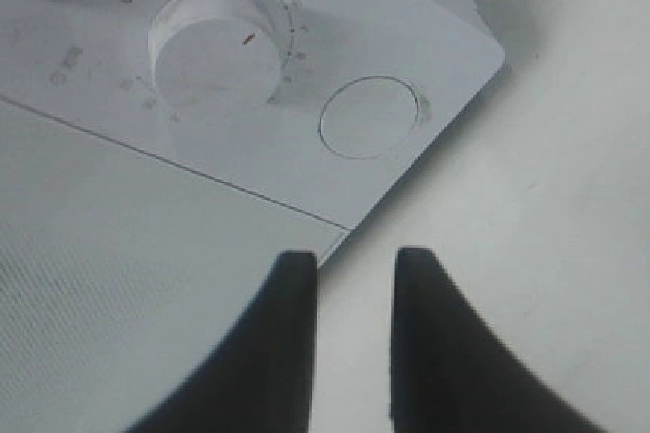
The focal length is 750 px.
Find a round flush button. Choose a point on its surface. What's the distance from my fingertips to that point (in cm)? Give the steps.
Where the fingertips would meet: at (352, 302), depth ≈ 12.0 cm
Round flush button: at (368, 117), depth ≈ 26.0 cm
Forward = object depth - fingertip depth = 26.0 - 12.0 = 14.0 cm
Right of the fingertips ≈ 0.6 cm
Down from the fingertips ≈ -2.8 cm
Distance = √(forward² + right² + down²) = √(14.0² + 0.6² + (-2.8)²) = 14.3 cm
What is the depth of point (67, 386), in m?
0.30
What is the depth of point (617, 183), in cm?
22.5
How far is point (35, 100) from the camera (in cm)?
22.6
